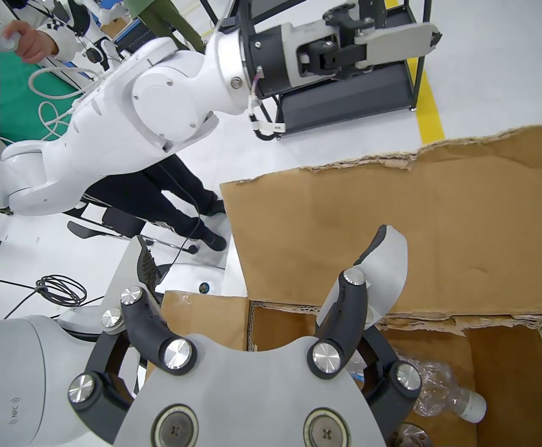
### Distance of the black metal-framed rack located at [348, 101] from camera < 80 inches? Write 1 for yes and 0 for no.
1

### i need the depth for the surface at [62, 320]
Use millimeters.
412 millimeters

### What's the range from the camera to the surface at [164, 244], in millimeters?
1522 millimeters

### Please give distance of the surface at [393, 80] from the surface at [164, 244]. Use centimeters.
182.2 centimeters

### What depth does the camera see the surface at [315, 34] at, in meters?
0.161 meters

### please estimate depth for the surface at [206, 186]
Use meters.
1.602 meters

